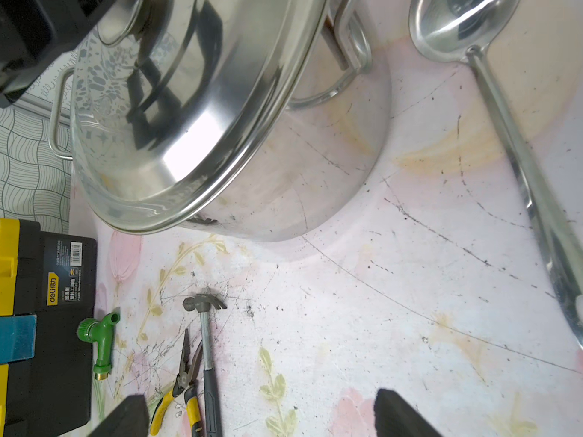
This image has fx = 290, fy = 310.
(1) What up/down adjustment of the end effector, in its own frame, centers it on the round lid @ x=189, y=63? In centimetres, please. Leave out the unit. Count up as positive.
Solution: 10.0
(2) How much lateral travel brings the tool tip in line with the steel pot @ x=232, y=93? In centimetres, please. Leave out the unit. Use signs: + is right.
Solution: -1.4
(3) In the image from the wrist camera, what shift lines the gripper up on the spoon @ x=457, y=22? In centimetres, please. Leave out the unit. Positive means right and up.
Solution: 14.7, 13.0
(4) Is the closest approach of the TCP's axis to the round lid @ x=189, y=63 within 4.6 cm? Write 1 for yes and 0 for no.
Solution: 0
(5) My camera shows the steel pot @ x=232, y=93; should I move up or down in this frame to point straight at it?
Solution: up
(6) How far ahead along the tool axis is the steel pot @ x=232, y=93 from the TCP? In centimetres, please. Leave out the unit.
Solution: 9.6
